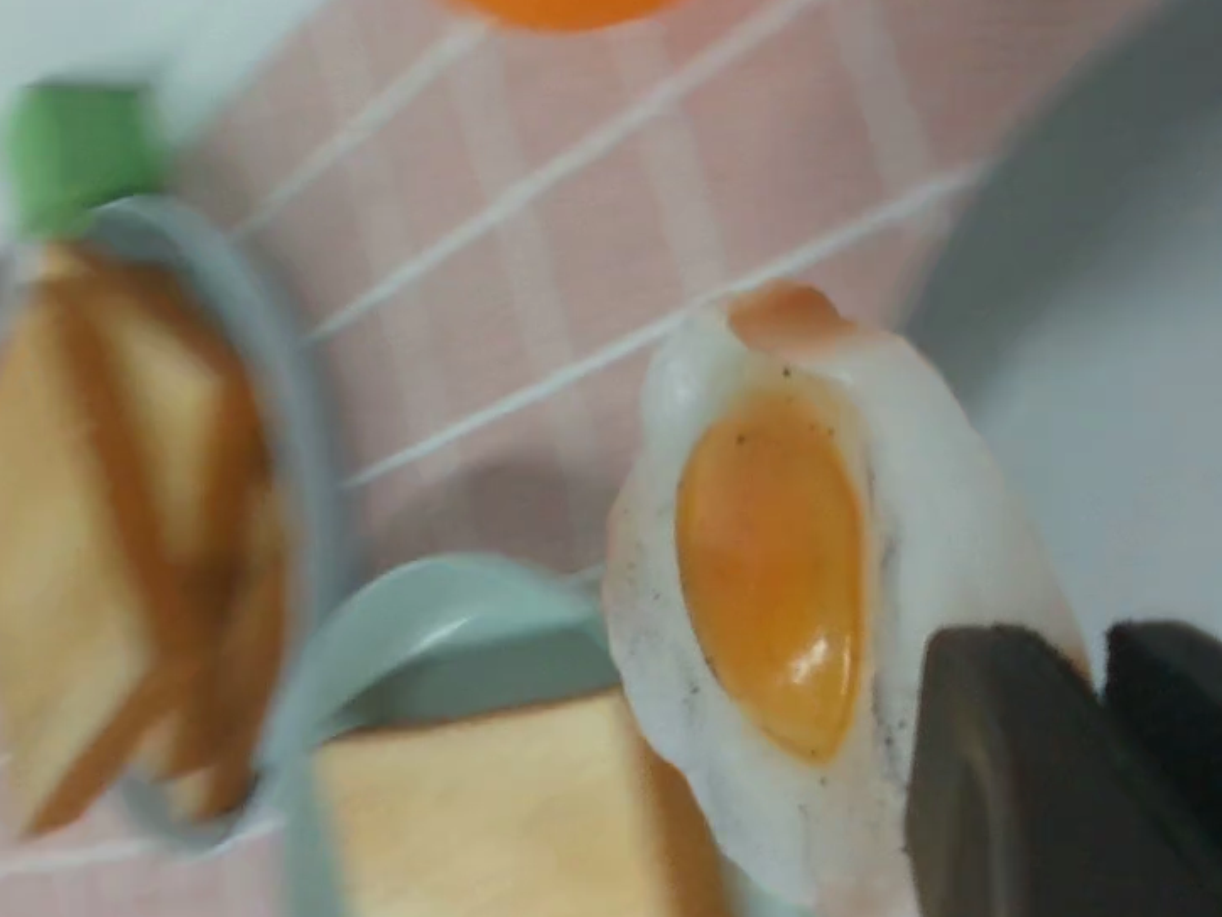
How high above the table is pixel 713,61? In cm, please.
about 0.0 centimeters
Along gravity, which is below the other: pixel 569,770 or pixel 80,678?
pixel 569,770
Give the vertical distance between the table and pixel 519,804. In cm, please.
about 2.0 centimeters
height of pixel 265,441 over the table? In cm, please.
about 1.9 centimeters
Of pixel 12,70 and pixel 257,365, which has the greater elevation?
pixel 12,70
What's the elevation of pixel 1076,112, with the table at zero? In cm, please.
about 1.8 centimeters
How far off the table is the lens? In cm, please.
about 19.3 centimeters
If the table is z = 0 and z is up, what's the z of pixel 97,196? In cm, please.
about 2.1 centimeters
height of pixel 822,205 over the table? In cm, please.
about 0.0 centimeters
